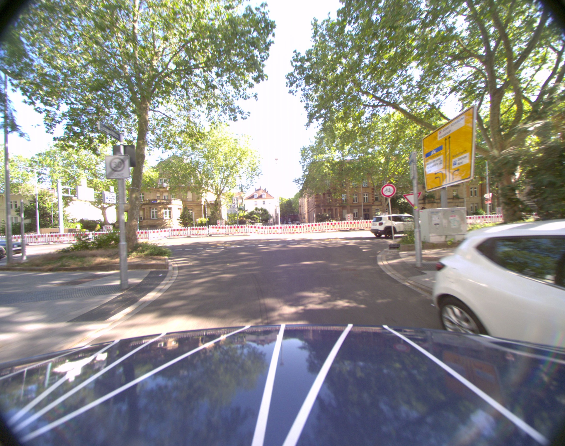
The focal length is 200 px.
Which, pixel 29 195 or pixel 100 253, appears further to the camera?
pixel 29 195

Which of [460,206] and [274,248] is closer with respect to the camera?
[274,248]

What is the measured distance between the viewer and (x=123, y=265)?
7.61 m

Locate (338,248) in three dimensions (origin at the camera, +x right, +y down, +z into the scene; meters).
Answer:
(3.06, 1.31, 11.08)

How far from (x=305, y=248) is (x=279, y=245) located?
2281 millimetres

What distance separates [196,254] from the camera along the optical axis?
11.5 metres

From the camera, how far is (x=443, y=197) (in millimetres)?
47075

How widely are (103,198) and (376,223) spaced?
35905 millimetres

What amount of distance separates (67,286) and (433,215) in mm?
13193

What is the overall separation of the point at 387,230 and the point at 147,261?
1396 centimetres

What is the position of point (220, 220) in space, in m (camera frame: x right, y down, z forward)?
(-11.39, -0.78, 35.84)

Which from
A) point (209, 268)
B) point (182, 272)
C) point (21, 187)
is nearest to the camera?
point (182, 272)

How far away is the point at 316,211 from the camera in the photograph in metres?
45.1

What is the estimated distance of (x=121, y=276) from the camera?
22.5ft

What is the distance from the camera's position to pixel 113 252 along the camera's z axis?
9.99 metres

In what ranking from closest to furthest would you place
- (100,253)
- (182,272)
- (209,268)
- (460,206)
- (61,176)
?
(182,272) → (209,268) → (100,253) → (61,176) → (460,206)

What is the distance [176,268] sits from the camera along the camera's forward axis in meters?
8.12

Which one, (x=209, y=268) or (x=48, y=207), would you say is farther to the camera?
(x=48, y=207)

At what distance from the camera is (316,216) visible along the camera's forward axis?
43570mm

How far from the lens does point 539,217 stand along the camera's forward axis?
5.21 metres

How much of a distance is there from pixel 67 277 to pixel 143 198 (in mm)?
50481

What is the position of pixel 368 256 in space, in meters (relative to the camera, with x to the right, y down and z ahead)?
(3.78, 1.38, 8.81)

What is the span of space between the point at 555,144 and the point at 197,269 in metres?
10.5
